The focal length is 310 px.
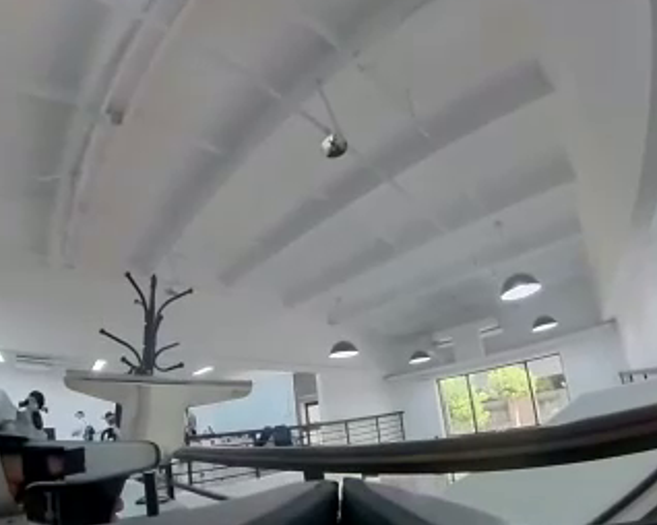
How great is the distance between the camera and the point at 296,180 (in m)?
3.792

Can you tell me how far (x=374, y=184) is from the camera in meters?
3.776

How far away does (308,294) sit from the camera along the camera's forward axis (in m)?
5.874

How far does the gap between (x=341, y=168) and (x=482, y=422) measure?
600.1 cm

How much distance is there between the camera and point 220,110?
278.8 centimetres

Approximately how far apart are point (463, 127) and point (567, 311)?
4.893 m

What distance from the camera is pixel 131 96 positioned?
2252mm

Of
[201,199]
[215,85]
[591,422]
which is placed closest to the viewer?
[591,422]

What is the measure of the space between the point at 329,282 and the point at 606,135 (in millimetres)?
4530

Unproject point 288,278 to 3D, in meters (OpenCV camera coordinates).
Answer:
(-0.739, 0.274, 5.719)

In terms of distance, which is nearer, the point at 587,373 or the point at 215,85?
the point at 215,85

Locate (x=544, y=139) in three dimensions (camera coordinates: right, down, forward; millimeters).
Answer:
(2476, -1558, 3200)

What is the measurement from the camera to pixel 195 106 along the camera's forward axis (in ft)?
8.862

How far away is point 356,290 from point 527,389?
4343mm

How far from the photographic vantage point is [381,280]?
5.795 metres

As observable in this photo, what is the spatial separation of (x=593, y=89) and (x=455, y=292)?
16.053 feet

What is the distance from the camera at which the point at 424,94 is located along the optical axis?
2.853 meters

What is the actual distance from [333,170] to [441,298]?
3893mm

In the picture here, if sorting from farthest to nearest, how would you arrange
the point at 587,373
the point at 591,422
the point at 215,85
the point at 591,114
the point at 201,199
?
the point at 587,373, the point at 201,199, the point at 215,85, the point at 591,114, the point at 591,422

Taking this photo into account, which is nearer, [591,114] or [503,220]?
[591,114]

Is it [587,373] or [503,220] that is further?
[587,373]

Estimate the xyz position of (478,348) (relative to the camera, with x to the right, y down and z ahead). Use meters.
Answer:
(3.262, 1.779, 6.115)

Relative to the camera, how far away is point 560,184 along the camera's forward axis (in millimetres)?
3579
